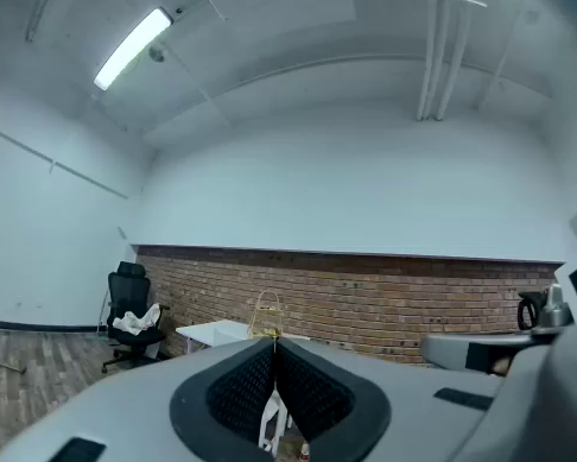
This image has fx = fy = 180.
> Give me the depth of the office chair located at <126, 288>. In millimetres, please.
1480 mm
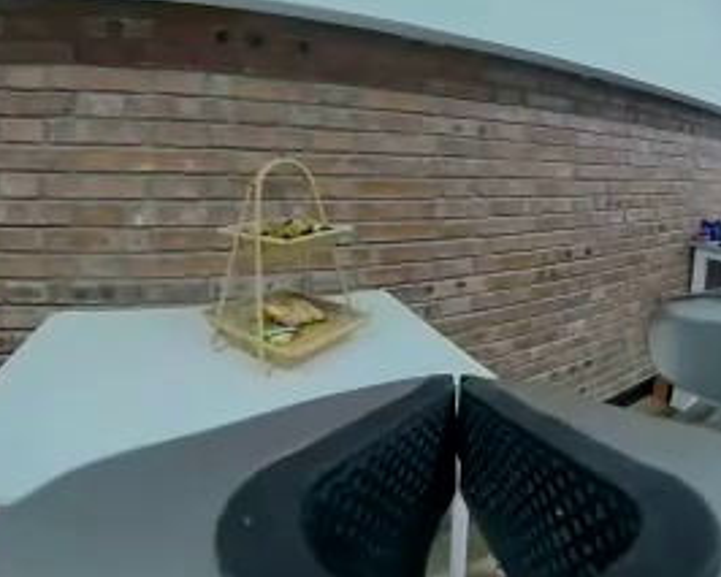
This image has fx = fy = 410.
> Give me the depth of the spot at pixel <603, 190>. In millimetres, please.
1298 mm
